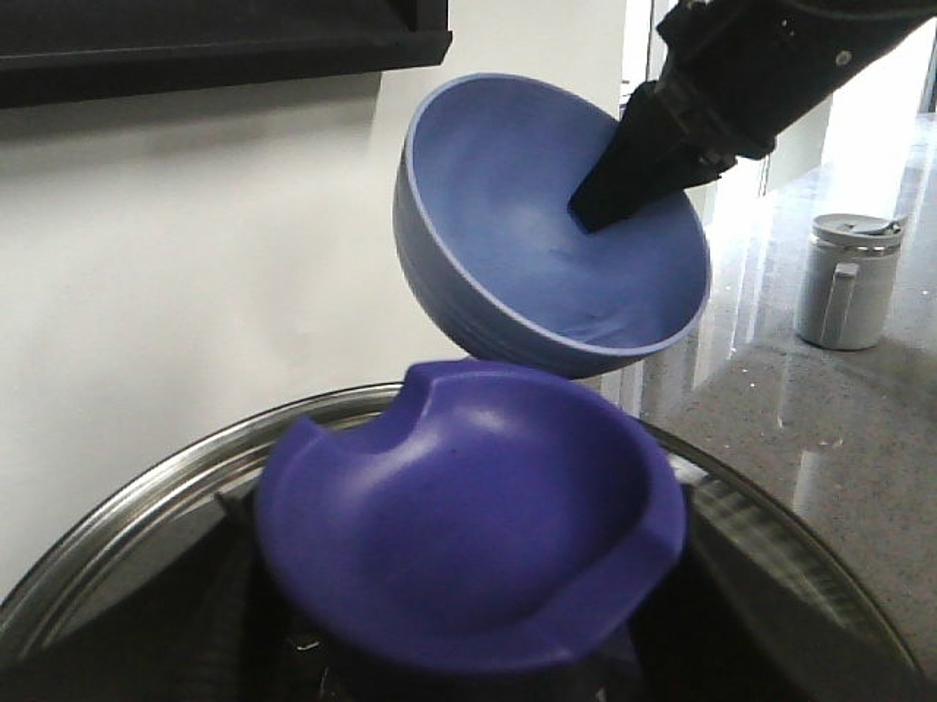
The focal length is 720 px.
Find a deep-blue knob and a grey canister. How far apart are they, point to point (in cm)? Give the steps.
Deep-blue knob: at (469, 533), depth ≈ 8.9 cm
Grey canister: at (849, 277), depth ≈ 70.5 cm
Difference in the image plane ≈ 37.5 cm
Depth difference = 70.5 - 8.9 = 61.6 cm
Total distance = √(difference in the image plane² + depth difference²) = √(37.5² + 61.6²) = 72.1 cm
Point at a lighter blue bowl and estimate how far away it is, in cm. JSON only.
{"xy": [551, 218], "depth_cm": 35.3}
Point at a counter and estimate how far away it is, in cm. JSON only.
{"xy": [820, 439], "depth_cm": 61.0}
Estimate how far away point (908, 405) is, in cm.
65.5
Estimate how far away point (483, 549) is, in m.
0.088
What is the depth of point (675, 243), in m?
0.332
